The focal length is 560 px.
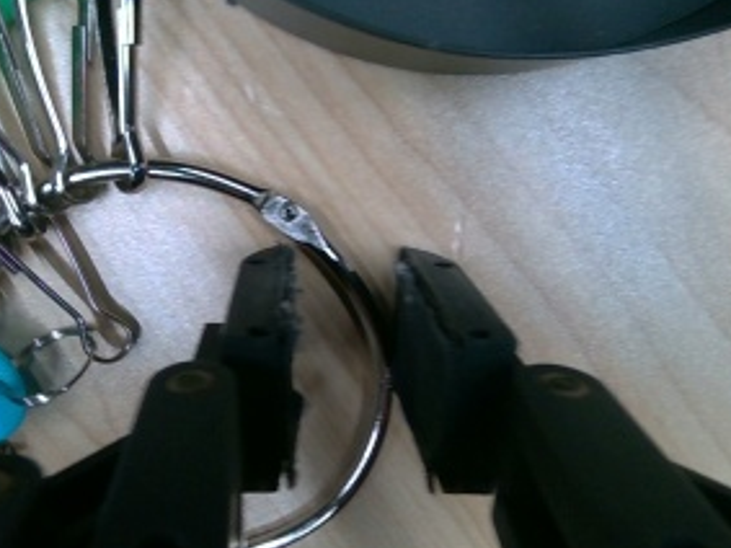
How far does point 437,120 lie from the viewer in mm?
103

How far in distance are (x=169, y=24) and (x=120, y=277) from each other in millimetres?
48

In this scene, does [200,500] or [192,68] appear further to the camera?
[192,68]

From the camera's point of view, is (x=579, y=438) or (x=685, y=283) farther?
(x=685, y=283)

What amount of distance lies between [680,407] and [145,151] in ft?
0.393

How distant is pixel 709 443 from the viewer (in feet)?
0.419

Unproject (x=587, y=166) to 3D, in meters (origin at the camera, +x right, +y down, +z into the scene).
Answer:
(0.040, -0.020, 0.109)

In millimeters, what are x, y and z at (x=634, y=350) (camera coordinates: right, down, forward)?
(53, 15, 120)

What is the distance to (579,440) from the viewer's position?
2.50 inches

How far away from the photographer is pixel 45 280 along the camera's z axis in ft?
0.342

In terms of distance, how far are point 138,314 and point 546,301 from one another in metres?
0.081

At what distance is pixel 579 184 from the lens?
4.31 inches

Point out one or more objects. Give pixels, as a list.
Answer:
- key ring [357,355]

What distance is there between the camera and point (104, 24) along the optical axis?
0.089m

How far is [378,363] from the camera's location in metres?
0.113

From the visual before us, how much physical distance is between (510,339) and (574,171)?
4.8 cm

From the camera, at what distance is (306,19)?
0.085 m

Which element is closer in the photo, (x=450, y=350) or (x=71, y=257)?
(x=450, y=350)
